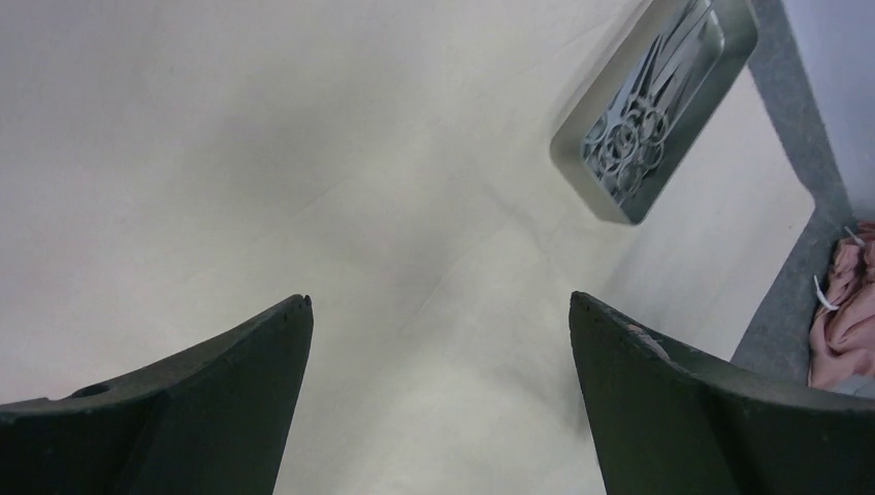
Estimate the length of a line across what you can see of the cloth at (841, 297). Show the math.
Physical size ≈ 18.5 cm
Opposite edges: (841, 239), (841, 380)
Size in the image = 380 − 239 = 141 px
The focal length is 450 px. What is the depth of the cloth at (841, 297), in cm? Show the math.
Distance = focal length × physical size ÷ size in the image = 450 × 18.5 ÷ 141 = 59.0 cm
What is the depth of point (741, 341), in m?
0.490
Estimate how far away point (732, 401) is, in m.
0.066
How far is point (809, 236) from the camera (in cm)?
52.5
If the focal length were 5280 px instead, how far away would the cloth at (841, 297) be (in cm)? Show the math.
Distance = focal length × physical size ÷ size in the image = 5280 × 18.5 ÷ 141 = 692.8 cm
